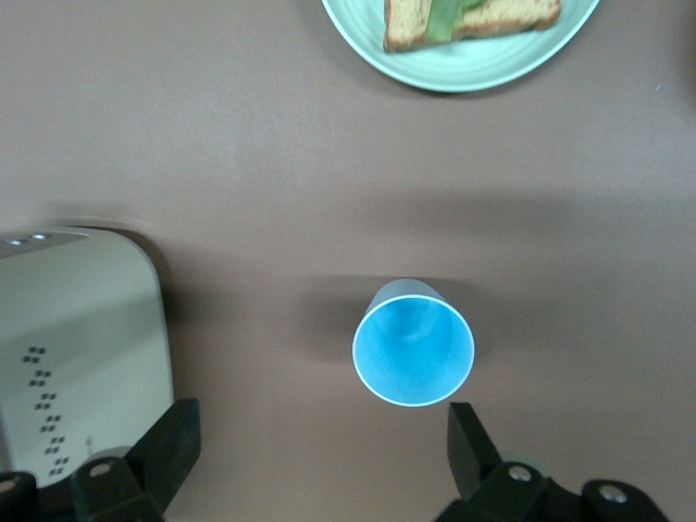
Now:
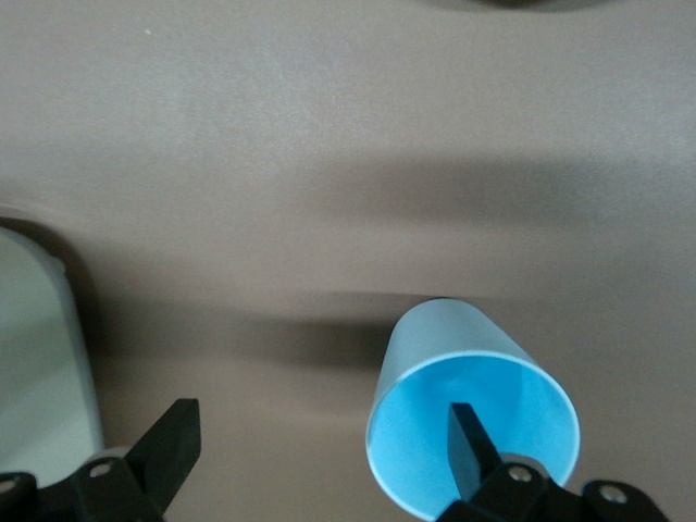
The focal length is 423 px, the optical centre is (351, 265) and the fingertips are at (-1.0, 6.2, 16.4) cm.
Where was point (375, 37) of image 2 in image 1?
[358, 114]
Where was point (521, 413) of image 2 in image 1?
[451, 347]
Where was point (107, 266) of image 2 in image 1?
[182, 261]
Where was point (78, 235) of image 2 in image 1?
[163, 239]
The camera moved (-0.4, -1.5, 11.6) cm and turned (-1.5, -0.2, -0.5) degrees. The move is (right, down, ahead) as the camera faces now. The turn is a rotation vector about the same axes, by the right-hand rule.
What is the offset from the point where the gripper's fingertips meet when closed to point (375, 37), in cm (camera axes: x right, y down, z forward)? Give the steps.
Match in image 1: (358, 114)
Lens distortion: small
Corrected for the turn = (358, 114) rotated by (1.5, 0.2, 0.5) degrees = (361, 101)
Disparity in y = 101 − 37 = 64 px
Pixels from centre = 101 − 265 = -164 px
Depth = (focal length × move down − pixels from centre × move ahead) ÷ disparity = (423 × (-1.5) − (-164) × 11.6) ÷ 64 = (-634.5 − (-1902.4)) ÷ 64 = 1267.9 ÷ 64 = 19.8 cm
Right of the camera = (x − centre x) × depth ÷ focal length = (375 − 351) × 19.8 ÷ 423 = 1.1 cm
Down from the camera = (y − centre y) × depth ÷ focal length = (37 − 265) × 19.8 ÷ 423 = -10.7 cm
From the fingertips = (right, down, depth) − fingertips = (1.1, -10.7, 19.8) − (-1.0, 6.2, 16.4) = (2.1, -16.9, 3.4) cm
If I closed now, would that point be between the fingertips? no
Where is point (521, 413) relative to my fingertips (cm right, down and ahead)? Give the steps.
Match in image 1: (451, 347)
Lens distortion: small
Corrected for the turn = (451, 347) rotated by (1.5, 0.2, 0.5) degrees = (451, 336)
Disparity in y = 336 − 413 = -77 px
Pixels from centre = 336 − 265 = 71 px
Depth = (focal length × move down − pixels from centre × move ahead) ÷ disparity = (423 × (-1.5) − 71 × 11.6) ÷ (-77) = (-634.5 − 823.6) ÷ (-77) = -1458.1 ÷ (-77) = 18.9 cm
Right of the camera = (x − centre x) × depth ÷ focal length = (521 − 351) × 18.9 ÷ 423 = 7.6 cm
Down from the camera = (y − centre y) × depth ÷ focal length = (413 − 265) × 18.9 ÷ 423 = 6.6 cm
From the fingertips = (right, down, depth) − fingertips = (7.6, 6.6, 18.9) − (-1.0, 6.2, 16.4) = (8.6, 0.4, 2.5) cm
If I closed now, would that point be between the fingertips? no
